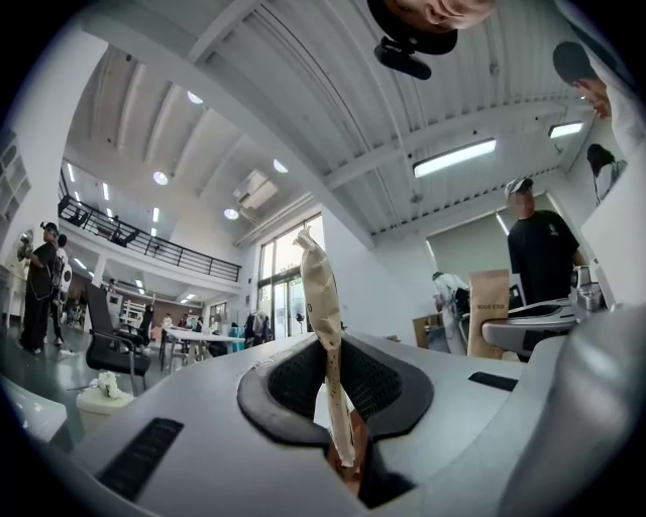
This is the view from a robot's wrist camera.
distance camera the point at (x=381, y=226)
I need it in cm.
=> 309.0 cm.
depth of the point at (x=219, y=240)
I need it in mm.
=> 5681 mm.
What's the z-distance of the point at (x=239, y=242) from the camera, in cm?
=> 617.1 cm.
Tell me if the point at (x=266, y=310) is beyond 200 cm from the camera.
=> Yes.
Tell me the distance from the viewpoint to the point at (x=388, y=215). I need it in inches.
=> 108.5 in.
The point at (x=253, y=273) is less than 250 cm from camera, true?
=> No.
